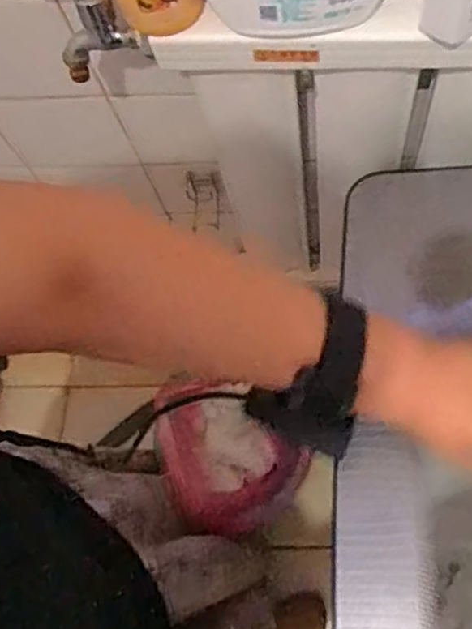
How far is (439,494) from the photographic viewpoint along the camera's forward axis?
2.478 ft

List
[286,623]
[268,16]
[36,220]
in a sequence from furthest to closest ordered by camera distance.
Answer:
[286,623] → [268,16] → [36,220]

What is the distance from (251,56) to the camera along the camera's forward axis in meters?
0.521

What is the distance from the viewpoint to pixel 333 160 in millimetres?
696

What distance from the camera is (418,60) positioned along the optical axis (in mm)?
503

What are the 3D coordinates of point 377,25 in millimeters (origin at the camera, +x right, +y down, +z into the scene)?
(117, -241, 490)

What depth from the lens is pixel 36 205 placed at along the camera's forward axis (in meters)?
0.336

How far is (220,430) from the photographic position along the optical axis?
120.7 centimetres

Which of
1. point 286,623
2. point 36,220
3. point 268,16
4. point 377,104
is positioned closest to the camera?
point 36,220

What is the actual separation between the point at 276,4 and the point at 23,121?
448 mm

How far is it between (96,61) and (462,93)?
382 mm

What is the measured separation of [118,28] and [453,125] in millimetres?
350

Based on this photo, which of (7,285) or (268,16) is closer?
(7,285)

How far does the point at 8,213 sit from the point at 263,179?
22.59 inches

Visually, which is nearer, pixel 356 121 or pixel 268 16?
pixel 268 16

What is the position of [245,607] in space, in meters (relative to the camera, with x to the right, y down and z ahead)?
(0.022, 0.427, 1.090)

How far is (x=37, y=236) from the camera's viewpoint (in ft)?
1.122

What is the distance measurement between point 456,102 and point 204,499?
2.686 feet

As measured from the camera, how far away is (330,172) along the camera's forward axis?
27.91 inches

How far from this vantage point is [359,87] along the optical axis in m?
0.605

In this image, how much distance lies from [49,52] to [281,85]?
252 millimetres

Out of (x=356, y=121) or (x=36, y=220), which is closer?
(x=36, y=220)

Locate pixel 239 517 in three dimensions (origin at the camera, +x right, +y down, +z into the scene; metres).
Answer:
(0.013, 0.324, 1.172)
